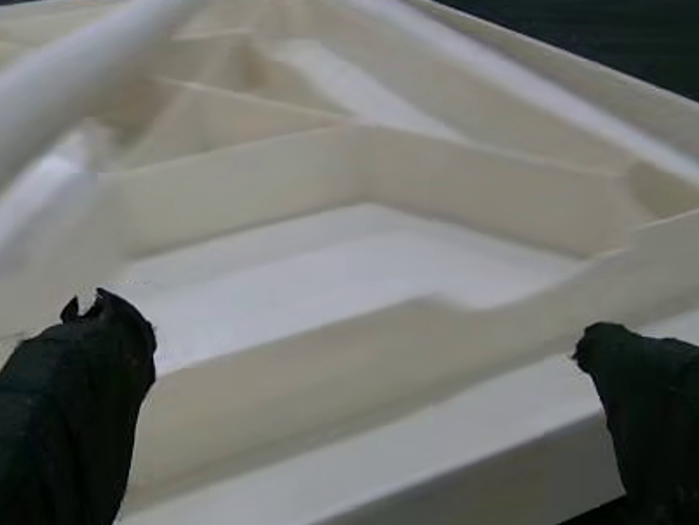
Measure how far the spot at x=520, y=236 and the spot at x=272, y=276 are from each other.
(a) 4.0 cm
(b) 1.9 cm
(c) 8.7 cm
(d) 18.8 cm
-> (c) 8.7 cm
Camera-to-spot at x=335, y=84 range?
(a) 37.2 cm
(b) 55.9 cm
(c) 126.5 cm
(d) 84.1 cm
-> (a) 37.2 cm
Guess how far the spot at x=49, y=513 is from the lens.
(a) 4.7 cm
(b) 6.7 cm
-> (b) 6.7 cm
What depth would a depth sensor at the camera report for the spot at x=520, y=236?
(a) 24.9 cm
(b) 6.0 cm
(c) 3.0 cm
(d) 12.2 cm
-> (a) 24.9 cm
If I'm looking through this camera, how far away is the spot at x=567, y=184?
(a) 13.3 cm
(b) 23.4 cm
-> (b) 23.4 cm
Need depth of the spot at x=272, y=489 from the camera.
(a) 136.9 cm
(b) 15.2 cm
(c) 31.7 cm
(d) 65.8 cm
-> (b) 15.2 cm
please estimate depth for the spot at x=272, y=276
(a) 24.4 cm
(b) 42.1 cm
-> (a) 24.4 cm
